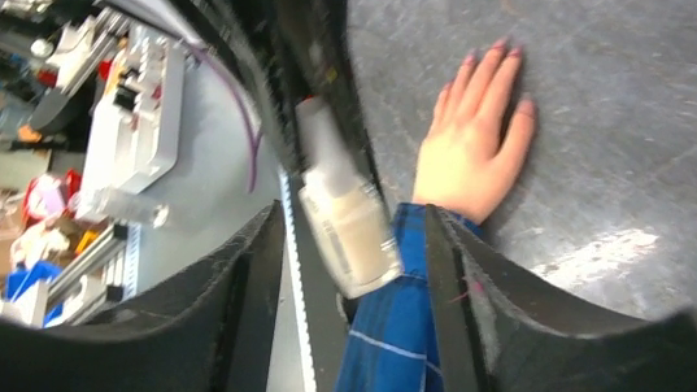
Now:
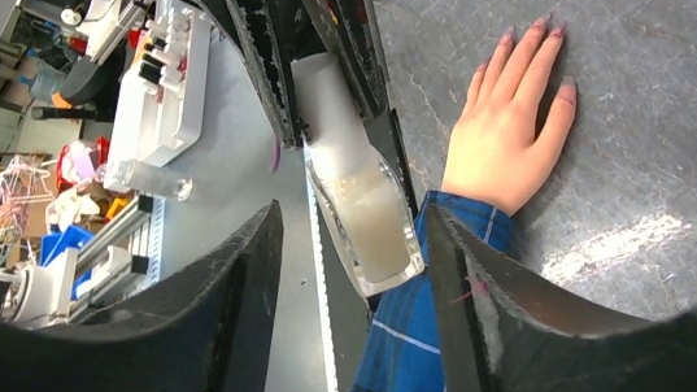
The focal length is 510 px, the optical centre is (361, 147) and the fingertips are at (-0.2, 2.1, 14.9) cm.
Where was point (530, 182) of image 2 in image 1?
[495, 191]
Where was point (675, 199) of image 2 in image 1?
[626, 201]
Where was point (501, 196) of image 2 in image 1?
[469, 206]
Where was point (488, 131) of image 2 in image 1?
[455, 145]
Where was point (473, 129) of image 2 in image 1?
[440, 144]
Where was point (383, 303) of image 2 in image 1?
[360, 313]
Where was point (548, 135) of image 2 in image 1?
[510, 147]
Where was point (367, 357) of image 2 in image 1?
[346, 366]
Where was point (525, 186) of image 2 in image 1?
[490, 195]
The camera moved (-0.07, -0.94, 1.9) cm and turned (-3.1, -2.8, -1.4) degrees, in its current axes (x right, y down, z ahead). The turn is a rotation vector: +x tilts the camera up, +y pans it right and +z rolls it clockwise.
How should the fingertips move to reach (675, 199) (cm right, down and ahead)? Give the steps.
Same point in image 1: (626, 201)
Lens distortion: small
With the camera's turn undone = (626, 201) rotated by (3.1, 2.8, 1.4) degrees = (656, 181)
Parallax in x = 656 - 675 = -19 px
Pixels from centre = 656 - 361 = 295 px
Depth = (focal length × move right - pixels from centre × move ahead) / parallax = (510 × (-0.07) - 295 × 1.9) / (-19) = (-35.7 - 560.5) / (-19) = -596.2 / (-19) = 31.4 cm
Right of the camera ≈ 19.6 cm
Down from the camera ≈ 3.2 cm
From the fingertips = (right, down, depth) - fingertips = (19.6, 3.2, 31.4) - (-0.2, 2.1, 14.9) = (19.8, 1.1, 16.5) cm
Between the fingers? no
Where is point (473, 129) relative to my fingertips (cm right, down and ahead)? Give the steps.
Same point in image 1: (440, 144)
Lens distortion: small, but there's too little parallax to triangulate reliably
Depth by eye ≈ 38.9 cm
Right of the camera = (x - centre x) × depth / focal length = (473 - 361) × 38.9 / 510 = 8.5 cm
Down from the camera = (y - centre y) × depth / focal length = (129 - 147) × 38.9 / 510 = -1.4 cm
From the fingertips = (right, down, depth) - fingertips = (8.5, -1.4, 38.9) - (-0.2, 2.1, 14.9) = (8.7, -3.5, 24.0) cm
Between the fingers? no
